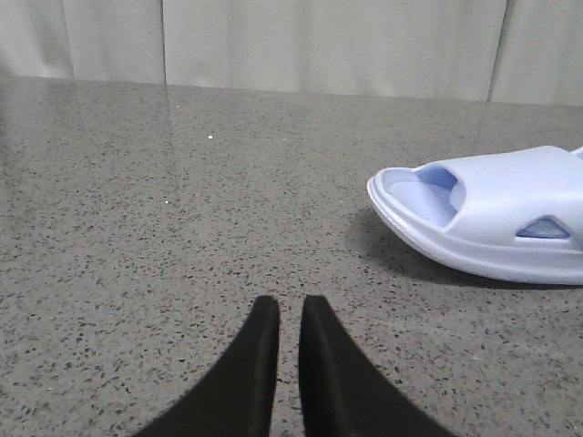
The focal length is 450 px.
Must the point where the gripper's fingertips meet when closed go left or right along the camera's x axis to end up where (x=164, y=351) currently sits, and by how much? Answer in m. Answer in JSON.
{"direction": "left", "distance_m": 0.056}

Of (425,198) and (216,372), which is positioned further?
(425,198)

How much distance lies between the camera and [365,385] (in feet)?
0.247

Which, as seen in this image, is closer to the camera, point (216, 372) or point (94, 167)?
point (216, 372)

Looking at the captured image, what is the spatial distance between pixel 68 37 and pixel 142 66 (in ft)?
0.303

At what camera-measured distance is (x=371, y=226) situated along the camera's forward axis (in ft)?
0.994

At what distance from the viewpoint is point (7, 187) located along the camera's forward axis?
1.062 feet

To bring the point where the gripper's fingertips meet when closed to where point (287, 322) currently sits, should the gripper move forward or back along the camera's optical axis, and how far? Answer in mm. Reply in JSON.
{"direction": "forward", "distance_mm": 101}

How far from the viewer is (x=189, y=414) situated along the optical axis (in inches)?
2.53

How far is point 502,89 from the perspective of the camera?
0.605m

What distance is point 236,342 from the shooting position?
8.7 centimetres

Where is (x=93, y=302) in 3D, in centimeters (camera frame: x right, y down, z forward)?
(-9.8, 5.0, 22.3)

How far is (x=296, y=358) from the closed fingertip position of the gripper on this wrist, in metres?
0.090

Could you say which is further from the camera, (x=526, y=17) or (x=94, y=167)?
(x=526, y=17)

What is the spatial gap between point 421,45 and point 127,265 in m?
0.480

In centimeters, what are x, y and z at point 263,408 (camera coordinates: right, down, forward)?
(-0.4, 3.1, 6.7)

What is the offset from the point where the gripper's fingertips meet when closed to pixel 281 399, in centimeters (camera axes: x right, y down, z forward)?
(-0.4, 4.6, 6.4)

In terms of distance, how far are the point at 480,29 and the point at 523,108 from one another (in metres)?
0.117

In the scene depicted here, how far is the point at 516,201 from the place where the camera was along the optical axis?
24.3 centimetres

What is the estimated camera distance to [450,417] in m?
0.177

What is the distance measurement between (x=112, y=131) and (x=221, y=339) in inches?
11.79

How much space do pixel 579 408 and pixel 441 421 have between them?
60 mm

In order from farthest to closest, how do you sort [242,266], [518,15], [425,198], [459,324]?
[518,15], [425,198], [242,266], [459,324]

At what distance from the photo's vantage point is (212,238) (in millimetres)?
279

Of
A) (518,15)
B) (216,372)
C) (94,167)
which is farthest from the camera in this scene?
(518,15)

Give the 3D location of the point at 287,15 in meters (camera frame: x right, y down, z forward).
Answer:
(-0.006, -0.231, 0.562)

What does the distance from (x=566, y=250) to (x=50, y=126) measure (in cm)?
44.0
